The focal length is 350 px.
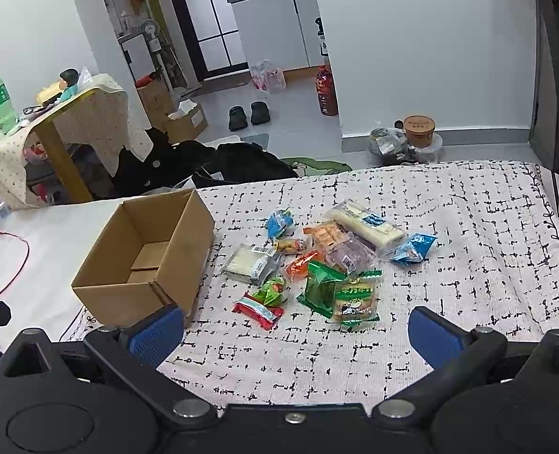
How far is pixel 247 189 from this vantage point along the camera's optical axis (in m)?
0.673

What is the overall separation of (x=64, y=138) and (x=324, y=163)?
1.187 m

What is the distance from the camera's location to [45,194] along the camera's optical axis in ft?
4.607

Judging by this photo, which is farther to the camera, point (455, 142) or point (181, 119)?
point (181, 119)

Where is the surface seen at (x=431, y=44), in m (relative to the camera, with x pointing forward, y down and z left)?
(1.206, -0.754, -0.620)

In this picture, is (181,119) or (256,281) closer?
(256,281)

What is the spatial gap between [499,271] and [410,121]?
115.0 centimetres

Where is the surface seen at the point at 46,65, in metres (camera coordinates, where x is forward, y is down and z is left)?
(1.457, -0.875, 1.292)

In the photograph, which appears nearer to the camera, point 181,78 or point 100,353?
point 100,353

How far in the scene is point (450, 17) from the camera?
109.6 cm

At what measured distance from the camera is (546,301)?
309 mm

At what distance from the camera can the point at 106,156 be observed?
136.7 centimetres

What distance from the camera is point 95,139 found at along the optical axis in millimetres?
1313

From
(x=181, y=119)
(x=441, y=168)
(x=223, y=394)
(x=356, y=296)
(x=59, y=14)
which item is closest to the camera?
(x=223, y=394)

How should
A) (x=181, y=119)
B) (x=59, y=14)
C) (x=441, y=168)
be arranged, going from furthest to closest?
(x=181, y=119) → (x=59, y=14) → (x=441, y=168)

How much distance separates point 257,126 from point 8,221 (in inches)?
59.20

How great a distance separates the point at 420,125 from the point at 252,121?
3.538ft

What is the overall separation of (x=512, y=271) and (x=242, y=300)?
0.354 meters

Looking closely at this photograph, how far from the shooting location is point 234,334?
0.423 m

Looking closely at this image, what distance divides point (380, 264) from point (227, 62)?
318.3 cm

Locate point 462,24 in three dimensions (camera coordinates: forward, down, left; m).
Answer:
(1.097, -0.822, -0.732)

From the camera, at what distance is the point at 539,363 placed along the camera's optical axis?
0.202ft

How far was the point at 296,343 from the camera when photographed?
1.290 ft
